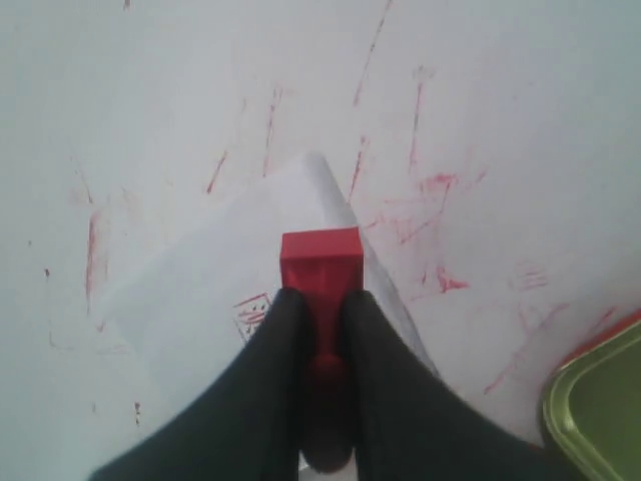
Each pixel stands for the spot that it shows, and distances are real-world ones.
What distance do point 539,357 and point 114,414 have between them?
0.197 metres

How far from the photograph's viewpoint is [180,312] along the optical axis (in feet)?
0.712

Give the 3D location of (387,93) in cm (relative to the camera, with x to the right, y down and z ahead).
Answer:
(2.3, -4.3, 16.8)

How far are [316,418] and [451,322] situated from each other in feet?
0.322

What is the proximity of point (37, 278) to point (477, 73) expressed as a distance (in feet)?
0.701

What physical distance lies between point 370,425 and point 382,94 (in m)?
0.122

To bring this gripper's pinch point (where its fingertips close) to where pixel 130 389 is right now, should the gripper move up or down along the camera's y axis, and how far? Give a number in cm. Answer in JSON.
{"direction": "down", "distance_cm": 4.9}

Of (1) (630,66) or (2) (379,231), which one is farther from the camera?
(2) (379,231)

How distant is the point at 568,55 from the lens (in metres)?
0.151

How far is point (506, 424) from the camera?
0.183 meters

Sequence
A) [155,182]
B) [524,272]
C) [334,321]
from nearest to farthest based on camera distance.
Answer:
[334,321] < [524,272] < [155,182]

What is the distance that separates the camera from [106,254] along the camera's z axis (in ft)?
0.725

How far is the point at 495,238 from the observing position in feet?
0.555

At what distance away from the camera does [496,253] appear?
0.170 metres

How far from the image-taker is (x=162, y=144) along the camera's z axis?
0.198m

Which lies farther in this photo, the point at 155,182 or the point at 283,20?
the point at 155,182

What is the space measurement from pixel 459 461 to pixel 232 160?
0.151 metres

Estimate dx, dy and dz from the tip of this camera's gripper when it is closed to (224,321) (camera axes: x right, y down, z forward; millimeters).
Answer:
(-40, 12, 91)

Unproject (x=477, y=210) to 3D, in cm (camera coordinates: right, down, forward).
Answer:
(5.4, -0.3, 16.9)

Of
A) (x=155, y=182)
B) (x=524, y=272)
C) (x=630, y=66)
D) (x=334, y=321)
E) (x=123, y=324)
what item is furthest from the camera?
(x=123, y=324)

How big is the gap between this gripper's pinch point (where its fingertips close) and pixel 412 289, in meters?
0.071

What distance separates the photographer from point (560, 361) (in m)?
0.171

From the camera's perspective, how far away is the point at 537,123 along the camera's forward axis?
0.516 ft

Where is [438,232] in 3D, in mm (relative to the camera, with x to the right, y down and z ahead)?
(42, 5, 174)

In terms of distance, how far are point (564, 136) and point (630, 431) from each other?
10.2cm

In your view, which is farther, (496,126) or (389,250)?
(389,250)

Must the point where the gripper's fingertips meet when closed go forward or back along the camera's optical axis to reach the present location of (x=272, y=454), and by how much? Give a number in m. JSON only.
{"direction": "back", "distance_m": 0.055}
